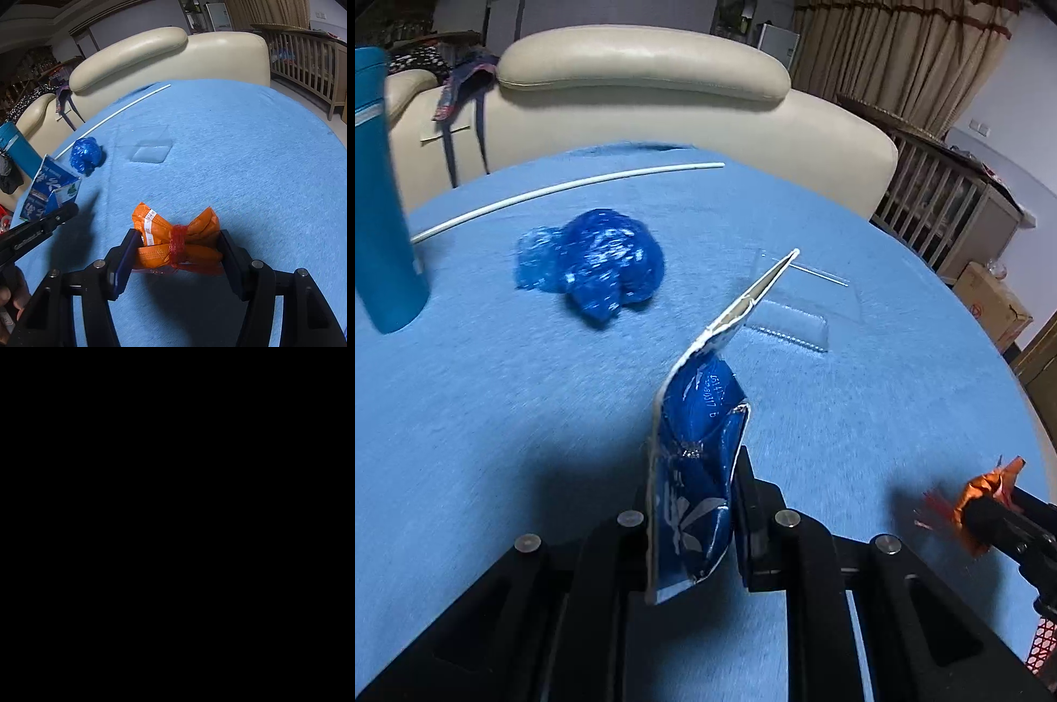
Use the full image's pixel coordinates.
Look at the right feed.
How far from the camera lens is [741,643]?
11.1 centimetres

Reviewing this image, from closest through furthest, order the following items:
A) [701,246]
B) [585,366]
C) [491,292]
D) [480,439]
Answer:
[480,439], [585,366], [491,292], [701,246]

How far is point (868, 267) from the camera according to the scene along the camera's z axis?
1.246 feet

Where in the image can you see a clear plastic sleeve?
[790, 314]

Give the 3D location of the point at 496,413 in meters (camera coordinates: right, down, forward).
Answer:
(-0.126, 0.036, 0.166)

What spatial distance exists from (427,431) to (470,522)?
0.068 meters

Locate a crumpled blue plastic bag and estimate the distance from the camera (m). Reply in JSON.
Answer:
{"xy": [596, 265], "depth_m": 0.200}

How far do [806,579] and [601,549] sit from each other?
46 millimetres

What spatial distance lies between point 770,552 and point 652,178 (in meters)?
0.482

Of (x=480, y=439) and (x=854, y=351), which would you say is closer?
(x=480, y=439)

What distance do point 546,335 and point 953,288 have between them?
2193mm

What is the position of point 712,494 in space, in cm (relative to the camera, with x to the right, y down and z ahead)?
(0.2, 4.3, 9.3)

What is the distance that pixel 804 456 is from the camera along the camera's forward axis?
0.619 ft

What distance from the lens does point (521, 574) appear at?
0.051 metres

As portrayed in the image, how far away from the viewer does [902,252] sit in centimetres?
45.7

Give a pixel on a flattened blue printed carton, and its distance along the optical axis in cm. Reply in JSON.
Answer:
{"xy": [699, 475], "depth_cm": 9.6}

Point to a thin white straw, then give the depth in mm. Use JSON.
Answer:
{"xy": [564, 186], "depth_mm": 374}

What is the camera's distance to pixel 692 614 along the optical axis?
0.390 feet

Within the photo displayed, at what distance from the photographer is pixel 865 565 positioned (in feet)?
0.199

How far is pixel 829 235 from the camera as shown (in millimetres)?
418

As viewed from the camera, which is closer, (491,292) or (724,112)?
(491,292)

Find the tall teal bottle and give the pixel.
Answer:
(358, 189)
